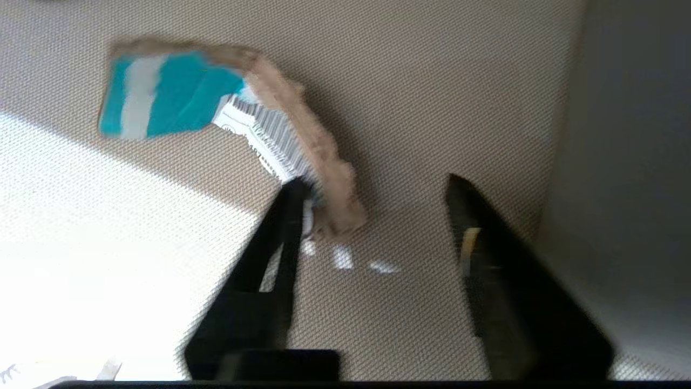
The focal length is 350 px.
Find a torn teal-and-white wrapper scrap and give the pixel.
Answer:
(178, 92)

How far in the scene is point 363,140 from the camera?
0.17 m

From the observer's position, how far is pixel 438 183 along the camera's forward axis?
169mm

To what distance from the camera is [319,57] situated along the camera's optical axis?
7.20 inches

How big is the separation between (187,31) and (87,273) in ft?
0.42

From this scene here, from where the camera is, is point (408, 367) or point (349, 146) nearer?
point (408, 367)

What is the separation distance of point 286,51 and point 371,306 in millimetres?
136

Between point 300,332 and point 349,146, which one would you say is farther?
point 349,146

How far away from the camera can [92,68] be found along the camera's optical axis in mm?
175

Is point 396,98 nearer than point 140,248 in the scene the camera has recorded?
No

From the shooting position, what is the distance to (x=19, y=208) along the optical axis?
15.6cm

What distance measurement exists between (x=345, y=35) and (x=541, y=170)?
0.401ft

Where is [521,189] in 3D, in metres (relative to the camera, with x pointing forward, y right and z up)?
(0.166, 0.085, 0.003)

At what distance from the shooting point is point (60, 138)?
16.5cm

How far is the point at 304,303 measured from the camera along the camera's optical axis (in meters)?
0.15

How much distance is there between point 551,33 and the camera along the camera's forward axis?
0.18 m

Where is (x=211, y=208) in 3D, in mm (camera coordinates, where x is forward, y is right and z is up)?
(161, -62, -5)

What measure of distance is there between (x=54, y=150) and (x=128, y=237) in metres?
0.06
